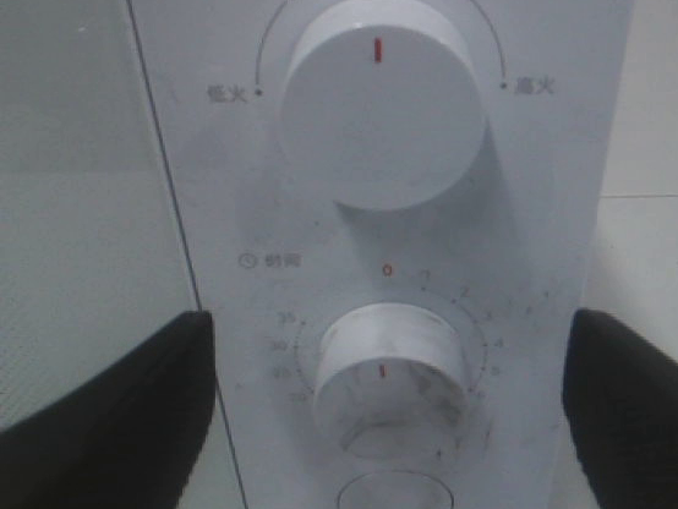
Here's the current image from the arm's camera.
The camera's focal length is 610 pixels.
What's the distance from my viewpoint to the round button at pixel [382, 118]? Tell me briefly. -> 0.108 meters, roughly.
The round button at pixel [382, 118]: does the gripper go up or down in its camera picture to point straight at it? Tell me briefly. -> The gripper should go up.
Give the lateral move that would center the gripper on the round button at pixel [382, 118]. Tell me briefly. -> Looks like 0.002 meters left.
